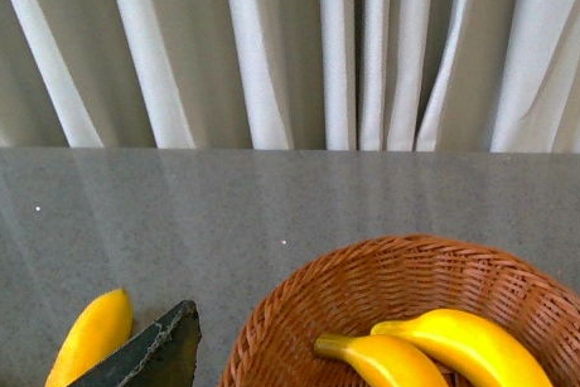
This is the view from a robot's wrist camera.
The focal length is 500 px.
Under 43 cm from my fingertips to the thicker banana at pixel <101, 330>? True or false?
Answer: True.
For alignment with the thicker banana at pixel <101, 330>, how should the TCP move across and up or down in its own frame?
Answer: Left by 20.1 cm / down by 19.3 cm.
